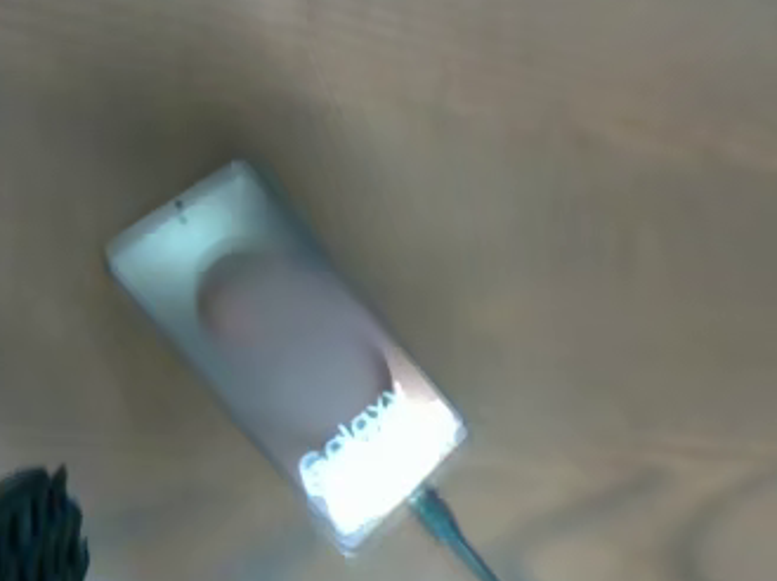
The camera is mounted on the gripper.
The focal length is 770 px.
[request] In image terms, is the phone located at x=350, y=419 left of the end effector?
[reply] yes
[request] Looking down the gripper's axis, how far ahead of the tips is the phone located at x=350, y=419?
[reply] about 20.1 cm
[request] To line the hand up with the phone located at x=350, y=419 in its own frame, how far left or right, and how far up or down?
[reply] 5.0 cm to the left, 14.8 cm down
